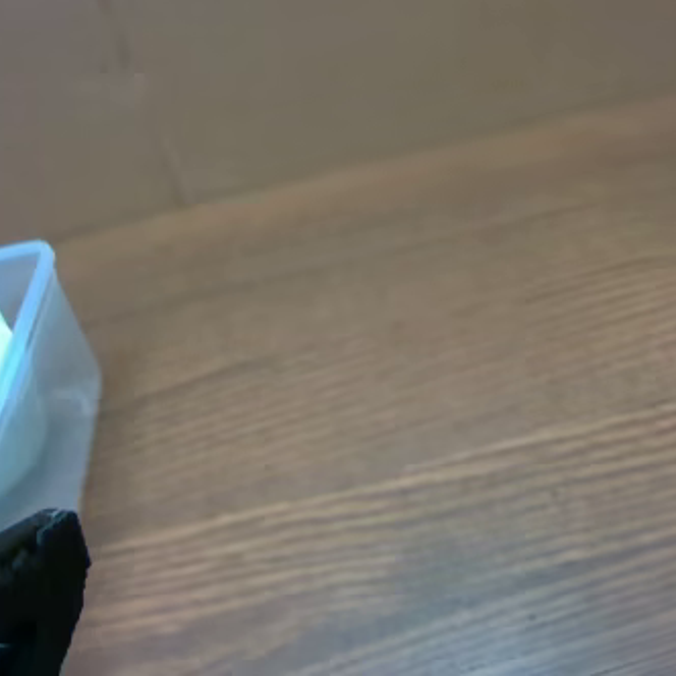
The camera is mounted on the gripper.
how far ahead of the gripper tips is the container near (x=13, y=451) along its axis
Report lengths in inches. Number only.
6.7
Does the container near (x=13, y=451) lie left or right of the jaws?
left
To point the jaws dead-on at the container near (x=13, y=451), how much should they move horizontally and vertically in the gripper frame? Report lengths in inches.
6.8 to the left and 4.4 down
